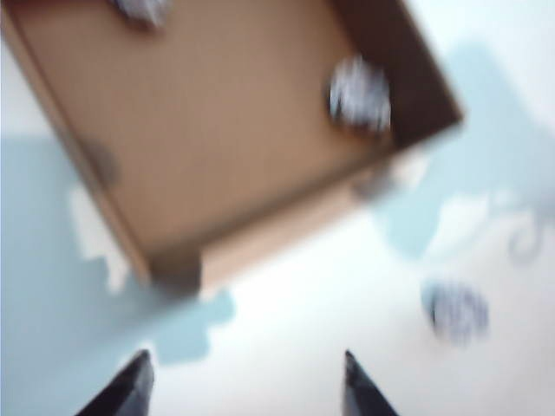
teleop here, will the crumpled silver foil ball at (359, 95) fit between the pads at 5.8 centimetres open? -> yep
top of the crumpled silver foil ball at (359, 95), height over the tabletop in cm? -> 1.7
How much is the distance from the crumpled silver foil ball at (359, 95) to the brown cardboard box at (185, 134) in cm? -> 11.9
